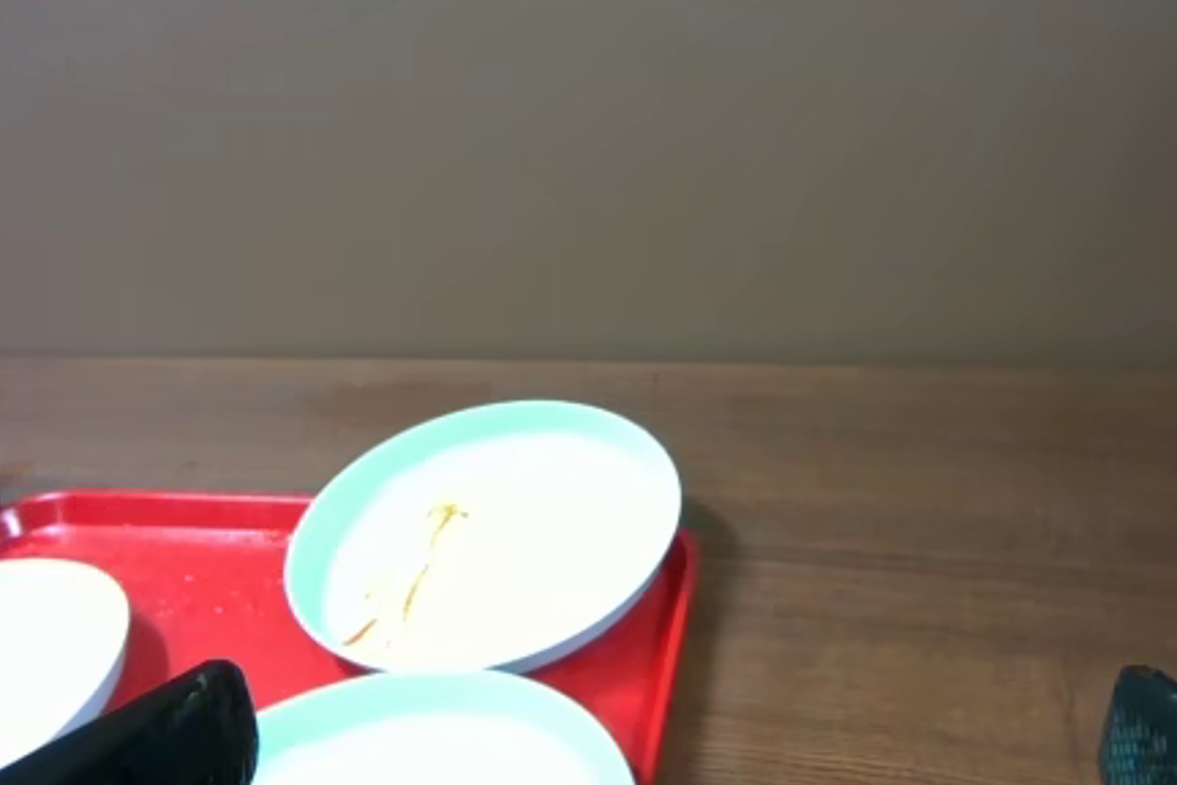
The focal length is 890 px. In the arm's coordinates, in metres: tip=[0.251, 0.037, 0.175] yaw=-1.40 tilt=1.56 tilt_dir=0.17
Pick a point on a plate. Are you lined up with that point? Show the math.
Plate: at (483, 538)
Going straight down, the gripper lands: below the picture
Gap right in the picture ≈ -0.108 m
Gap up in the picture ≈ 0.287 m
Picture right, in the arm's axes = (cos(yaw), sin(yaw)) = (cos(-1.40), sin(-1.40)) = (0.170, -0.985)
Picture up, in the arm's axes = (-sin(yaw), cos(yaw)) = (0.985, 0.170)
Move = gap right · picture right + gap up · picture up = -0.108 · (0.170, -0.985) + 0.287 · (0.985, 0.170) = (0.264, 0.155) m
New position = tip + move = (0.251, 0.037) + (0.264, 0.155) = (0.515, 0.192) m
Distance to move = √(0.264² + 0.155²) = 0.306 m
Lined up (within 0.02 m)? 0.306 ≥ 0.02, so no
